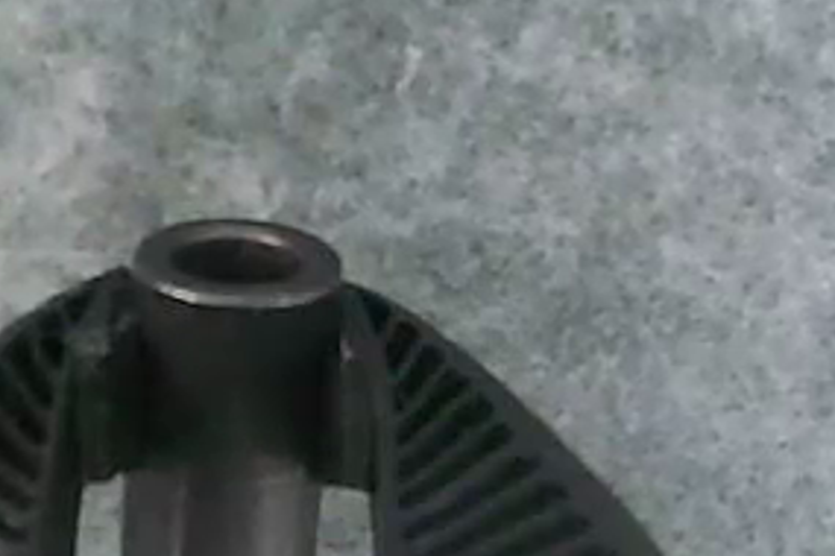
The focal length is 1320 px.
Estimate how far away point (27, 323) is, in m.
0.116
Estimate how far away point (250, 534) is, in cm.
11.9
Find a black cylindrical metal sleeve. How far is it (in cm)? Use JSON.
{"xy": [238, 297], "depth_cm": 11.2}
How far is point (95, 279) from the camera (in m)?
0.130
